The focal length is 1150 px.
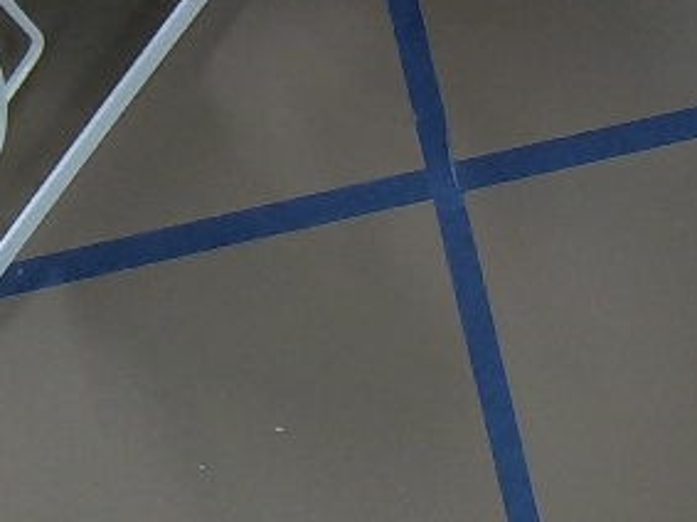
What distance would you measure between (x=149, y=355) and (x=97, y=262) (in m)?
0.033

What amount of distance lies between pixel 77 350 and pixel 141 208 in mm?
49

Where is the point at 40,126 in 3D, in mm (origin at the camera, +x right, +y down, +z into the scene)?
(-94, -41, 375)

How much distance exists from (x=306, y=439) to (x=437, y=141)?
104 millimetres

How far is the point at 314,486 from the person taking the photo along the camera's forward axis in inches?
14.39

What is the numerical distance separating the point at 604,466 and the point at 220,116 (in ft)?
0.544

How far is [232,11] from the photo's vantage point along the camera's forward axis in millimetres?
375

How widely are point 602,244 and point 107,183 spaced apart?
0.517ft

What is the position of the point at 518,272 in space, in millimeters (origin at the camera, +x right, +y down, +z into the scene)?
(55, 3, 366)

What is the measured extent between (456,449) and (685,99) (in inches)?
5.36

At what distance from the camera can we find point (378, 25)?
373 millimetres

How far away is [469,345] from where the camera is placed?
366mm

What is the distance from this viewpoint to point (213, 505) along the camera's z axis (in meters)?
0.367

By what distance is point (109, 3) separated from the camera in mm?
376

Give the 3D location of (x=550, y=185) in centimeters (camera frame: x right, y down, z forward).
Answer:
(6.5, -2.4, 36.7)

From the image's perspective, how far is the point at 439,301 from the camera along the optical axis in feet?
1.203

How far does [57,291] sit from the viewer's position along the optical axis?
1.223 feet

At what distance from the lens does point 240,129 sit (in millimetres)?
373
